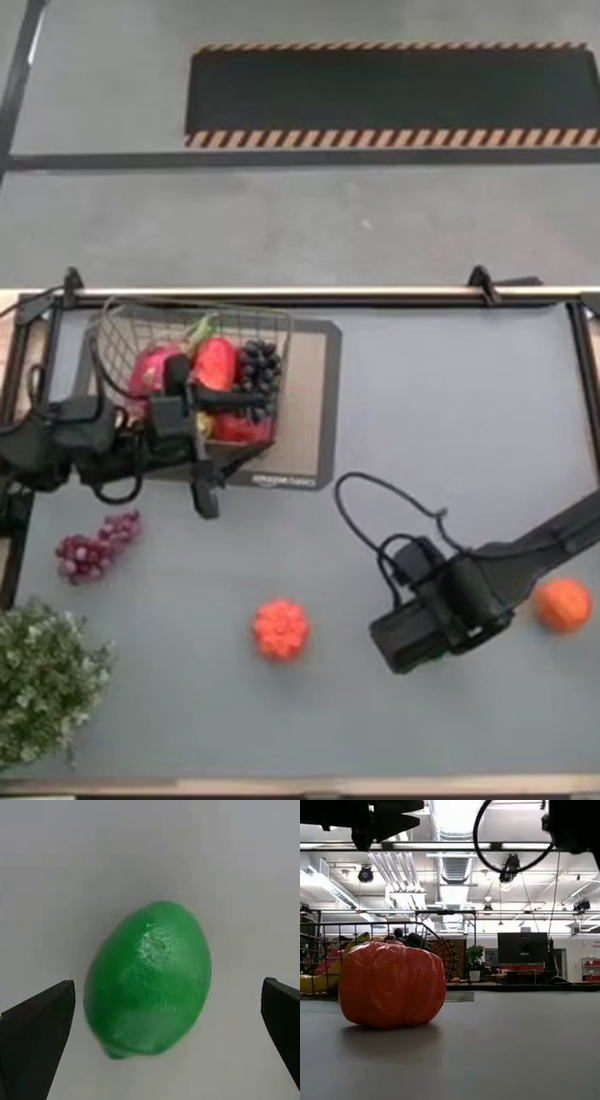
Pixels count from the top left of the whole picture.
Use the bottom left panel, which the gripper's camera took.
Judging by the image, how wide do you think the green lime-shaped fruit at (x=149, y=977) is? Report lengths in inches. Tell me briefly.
The width across the green lime-shaped fruit at (x=149, y=977) works out to 3 in.

